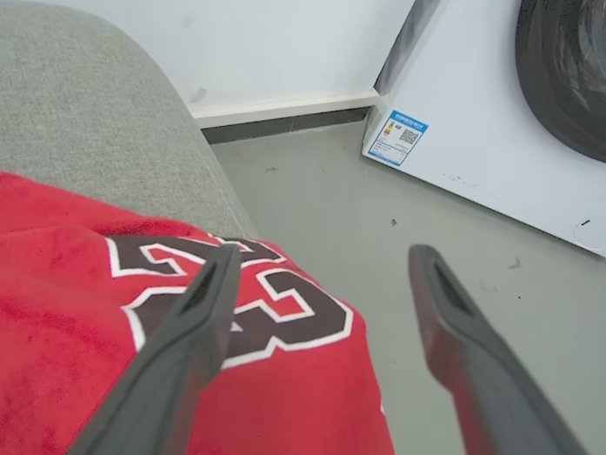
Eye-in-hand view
Judging from the image, how far is the point at [335, 376] from the point at [147, 382]? I need it in cm.
Answer:
9.5
Is the point at [426, 438] farther from the camera than the point at [147, 382], or is it the other way around?
Answer:
point at [426, 438]
The point at [26, 158] and the point at [537, 11]: distance? I need it in cm.
Answer:
62.8
